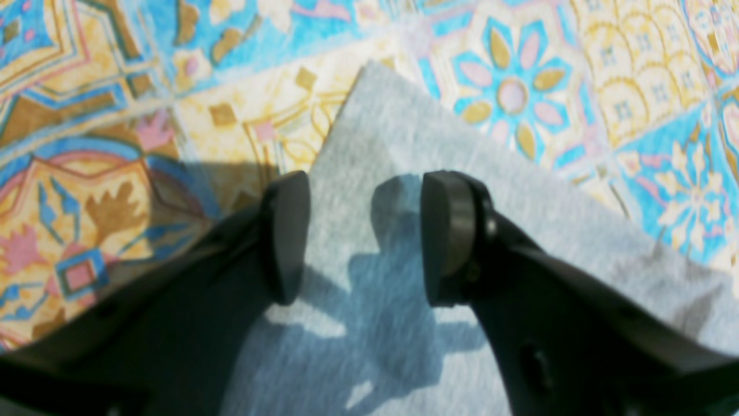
Let me know the depth of the surface at (439, 386). [centimeters] A rough figure will do.
=> Depth: 13 cm.
Would you say the surface at (471, 30) lies more than 9 cm from where the camera is? True or false?
=> True
Please tell me the depth of the surface at (277, 30) as seen from the camera. [centimeters] A rough figure will do.
=> Its depth is about 12 cm.
What's the depth of the surface at (661, 143) in this frame? [centimeters] A rough figure will do.
=> About 16 cm from the camera.
camera to the surface at (66, 49) distance pls
[centimeters] A rough figure will do.
=> About 10 cm from the camera.
The surface at (383, 112) is it farther from camera than the surface at (708, 283)? True or false?
=> False
How far apart, point to point, are the surface at (708, 283) and the surface at (471, 30)? [centimeters] A rough figure will do.
=> Around 18 cm.
